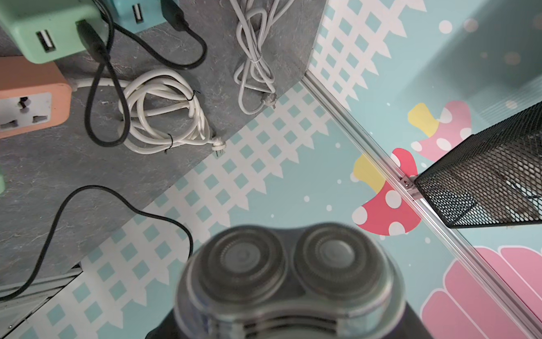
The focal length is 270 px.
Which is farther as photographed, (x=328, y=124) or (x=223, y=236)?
(x=328, y=124)

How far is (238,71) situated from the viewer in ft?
1.484

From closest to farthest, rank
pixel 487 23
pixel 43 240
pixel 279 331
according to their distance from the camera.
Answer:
pixel 279 331 → pixel 487 23 → pixel 43 240

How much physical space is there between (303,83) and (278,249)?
0.805 meters

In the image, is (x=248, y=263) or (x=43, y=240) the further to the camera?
(x=43, y=240)

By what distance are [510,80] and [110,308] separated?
884mm

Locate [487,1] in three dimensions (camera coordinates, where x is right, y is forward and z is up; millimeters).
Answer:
(293, 336, 214)

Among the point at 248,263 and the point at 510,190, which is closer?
the point at 248,263

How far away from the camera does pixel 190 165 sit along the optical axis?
65.8 centimetres

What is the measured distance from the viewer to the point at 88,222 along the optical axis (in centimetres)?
51.4

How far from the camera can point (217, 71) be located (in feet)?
1.404

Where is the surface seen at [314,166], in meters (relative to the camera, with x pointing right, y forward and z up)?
(0.125, 0.775, 0.012)

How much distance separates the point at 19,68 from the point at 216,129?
0.395 meters

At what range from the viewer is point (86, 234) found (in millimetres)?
547

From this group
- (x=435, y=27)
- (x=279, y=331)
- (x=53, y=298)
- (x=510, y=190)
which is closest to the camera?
(x=279, y=331)

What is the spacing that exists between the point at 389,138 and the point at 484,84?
0.300m

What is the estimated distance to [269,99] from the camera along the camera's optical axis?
24.94 inches

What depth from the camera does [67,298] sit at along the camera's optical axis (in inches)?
26.60

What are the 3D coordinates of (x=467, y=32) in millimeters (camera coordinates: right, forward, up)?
(300, 384, 195)

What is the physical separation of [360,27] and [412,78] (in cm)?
14.6

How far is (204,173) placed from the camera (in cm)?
75.5

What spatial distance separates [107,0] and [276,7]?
29.2 centimetres

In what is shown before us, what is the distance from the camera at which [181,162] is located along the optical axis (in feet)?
1.984
